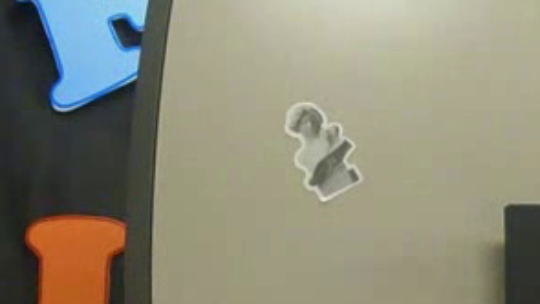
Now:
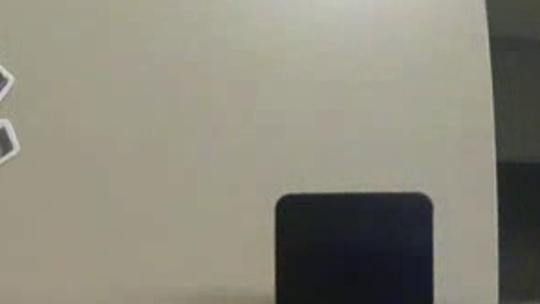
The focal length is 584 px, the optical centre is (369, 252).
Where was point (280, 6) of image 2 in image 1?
[484, 120]
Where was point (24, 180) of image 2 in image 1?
[367, 193]
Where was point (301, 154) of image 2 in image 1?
[496, 186]
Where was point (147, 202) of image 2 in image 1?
[433, 204]
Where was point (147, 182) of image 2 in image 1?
[433, 195]
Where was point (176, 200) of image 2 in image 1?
[446, 203]
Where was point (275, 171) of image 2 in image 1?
[487, 192]
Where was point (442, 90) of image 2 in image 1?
out of view
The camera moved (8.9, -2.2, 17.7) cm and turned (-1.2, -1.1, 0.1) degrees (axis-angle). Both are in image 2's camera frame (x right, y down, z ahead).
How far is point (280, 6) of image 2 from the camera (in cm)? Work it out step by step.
Match in image 1: (484, 120)
Lens distortion: too large to triangulate
Estimated depth ≈ 12.6 cm
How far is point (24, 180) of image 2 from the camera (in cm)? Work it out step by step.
Match in image 1: (367, 193)
Lens distortion: too large to triangulate
Estimated depth ≈ 12.2 cm
